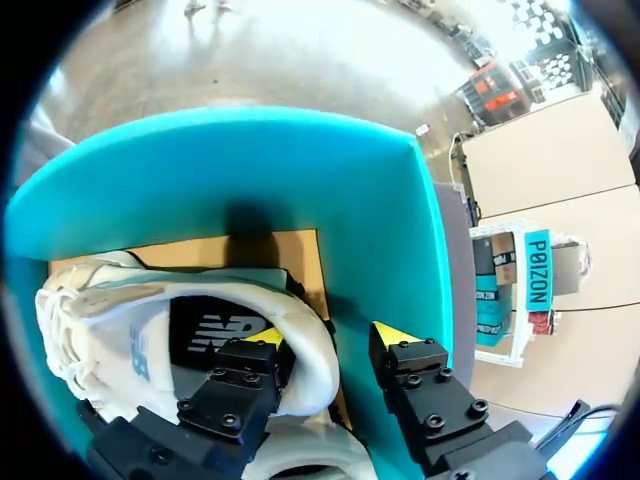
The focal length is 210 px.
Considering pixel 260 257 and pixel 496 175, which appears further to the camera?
pixel 496 175

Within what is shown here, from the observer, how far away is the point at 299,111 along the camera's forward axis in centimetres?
6.3

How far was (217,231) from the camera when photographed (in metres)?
0.15

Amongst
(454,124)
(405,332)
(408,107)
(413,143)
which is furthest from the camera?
(454,124)

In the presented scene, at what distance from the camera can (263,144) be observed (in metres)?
0.07

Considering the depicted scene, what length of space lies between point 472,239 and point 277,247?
1.21m

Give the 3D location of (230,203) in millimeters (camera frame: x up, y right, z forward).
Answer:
(24, -59, 108)

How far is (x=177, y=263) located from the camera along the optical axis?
0.15 meters

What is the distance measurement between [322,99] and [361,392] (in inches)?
60.16

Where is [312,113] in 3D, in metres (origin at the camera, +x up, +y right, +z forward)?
(0.048, -0.008, 0.065)

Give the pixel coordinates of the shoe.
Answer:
(180, 320)

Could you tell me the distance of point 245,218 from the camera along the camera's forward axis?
137mm

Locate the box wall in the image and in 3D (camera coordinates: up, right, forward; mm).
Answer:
(250, 170), at (33, -36, 82)

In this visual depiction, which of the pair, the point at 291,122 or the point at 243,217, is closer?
the point at 291,122

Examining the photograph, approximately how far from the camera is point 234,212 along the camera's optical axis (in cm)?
12.2

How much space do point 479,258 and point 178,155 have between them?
1.31 metres

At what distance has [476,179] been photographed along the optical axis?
1647 mm

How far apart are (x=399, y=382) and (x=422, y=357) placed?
13 mm

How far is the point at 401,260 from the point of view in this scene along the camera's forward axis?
0.348ft
